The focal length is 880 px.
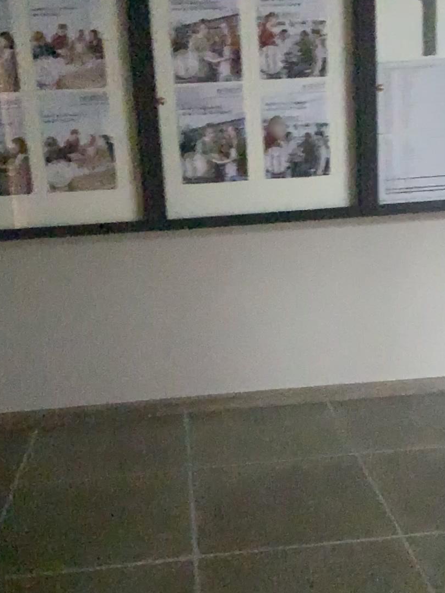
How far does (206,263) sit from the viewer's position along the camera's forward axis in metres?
4.03

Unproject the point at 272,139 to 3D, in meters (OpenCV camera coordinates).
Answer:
(0.22, -0.70, 3.91)

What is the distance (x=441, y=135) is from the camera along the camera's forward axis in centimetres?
395

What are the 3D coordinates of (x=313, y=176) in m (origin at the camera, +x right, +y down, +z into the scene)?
(0.41, -0.54, 3.96)

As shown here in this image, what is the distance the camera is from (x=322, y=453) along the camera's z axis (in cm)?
354

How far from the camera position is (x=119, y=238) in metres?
3.97

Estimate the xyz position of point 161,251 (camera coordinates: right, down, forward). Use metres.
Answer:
(-0.28, -0.21, 4.00)

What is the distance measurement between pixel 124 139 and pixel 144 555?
1.84 metres

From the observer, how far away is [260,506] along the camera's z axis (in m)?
3.10

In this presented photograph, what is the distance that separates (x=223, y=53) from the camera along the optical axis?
382cm

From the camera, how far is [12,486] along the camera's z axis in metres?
3.38

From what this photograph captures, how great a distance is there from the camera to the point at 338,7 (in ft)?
12.5

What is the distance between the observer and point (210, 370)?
13.6ft
